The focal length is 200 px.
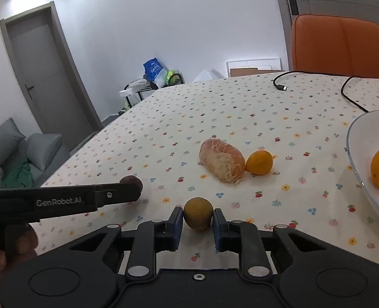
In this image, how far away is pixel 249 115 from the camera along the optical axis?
304 millimetres

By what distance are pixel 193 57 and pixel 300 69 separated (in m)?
1.48

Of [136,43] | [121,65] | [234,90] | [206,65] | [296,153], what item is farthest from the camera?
[121,65]

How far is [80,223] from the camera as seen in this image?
21.2 centimetres

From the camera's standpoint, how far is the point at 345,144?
191 millimetres

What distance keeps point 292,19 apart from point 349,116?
55.84 inches

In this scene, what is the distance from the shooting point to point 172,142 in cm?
30.3

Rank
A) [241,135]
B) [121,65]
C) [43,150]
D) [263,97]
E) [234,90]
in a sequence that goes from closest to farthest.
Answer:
[241,135]
[263,97]
[234,90]
[43,150]
[121,65]

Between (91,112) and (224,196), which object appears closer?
(224,196)

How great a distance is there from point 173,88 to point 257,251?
546 mm

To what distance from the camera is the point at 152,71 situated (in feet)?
5.82

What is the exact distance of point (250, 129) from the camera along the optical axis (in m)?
0.27

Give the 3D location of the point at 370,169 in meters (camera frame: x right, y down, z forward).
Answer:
(0.165, 0.012, 0.132)

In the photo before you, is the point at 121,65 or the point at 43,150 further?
the point at 121,65

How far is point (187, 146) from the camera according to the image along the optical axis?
281 mm

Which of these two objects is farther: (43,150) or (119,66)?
(119,66)

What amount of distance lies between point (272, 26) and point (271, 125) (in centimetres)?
147.7

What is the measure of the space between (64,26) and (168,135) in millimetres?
2929

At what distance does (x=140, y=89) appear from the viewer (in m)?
2.00

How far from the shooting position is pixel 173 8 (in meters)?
1.48

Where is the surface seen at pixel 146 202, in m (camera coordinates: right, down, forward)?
(-0.046, 0.051, 0.213)

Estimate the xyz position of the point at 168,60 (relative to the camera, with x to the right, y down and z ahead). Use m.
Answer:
(-0.214, -0.914, 1.853)

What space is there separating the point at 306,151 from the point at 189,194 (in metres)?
0.14
